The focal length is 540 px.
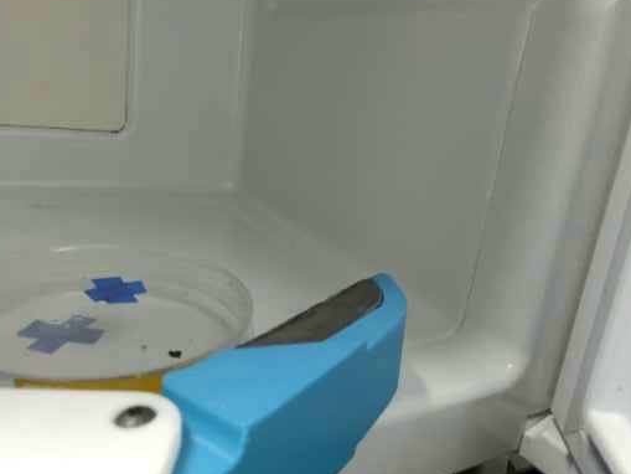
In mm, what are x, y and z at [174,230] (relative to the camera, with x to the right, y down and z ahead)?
(-85, -4, 323)

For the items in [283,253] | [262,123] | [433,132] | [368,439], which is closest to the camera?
[368,439]

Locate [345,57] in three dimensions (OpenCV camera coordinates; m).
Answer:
(0.016, -0.097, 0.289)

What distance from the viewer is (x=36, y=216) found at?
0.31 m

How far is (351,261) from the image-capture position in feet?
0.94

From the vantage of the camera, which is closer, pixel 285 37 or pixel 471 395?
pixel 471 395

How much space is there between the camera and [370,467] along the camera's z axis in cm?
17.4

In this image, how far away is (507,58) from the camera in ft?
0.65

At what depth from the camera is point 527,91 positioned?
0.19 meters

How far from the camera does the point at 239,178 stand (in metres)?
0.41

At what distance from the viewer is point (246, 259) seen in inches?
11.52

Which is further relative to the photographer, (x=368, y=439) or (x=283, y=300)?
(x=283, y=300)

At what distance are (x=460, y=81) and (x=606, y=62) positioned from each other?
0.06 m

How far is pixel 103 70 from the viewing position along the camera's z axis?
0.35 m

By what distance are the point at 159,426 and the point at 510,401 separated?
166 millimetres

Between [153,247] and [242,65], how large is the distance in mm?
166

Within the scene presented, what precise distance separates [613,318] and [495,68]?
99mm
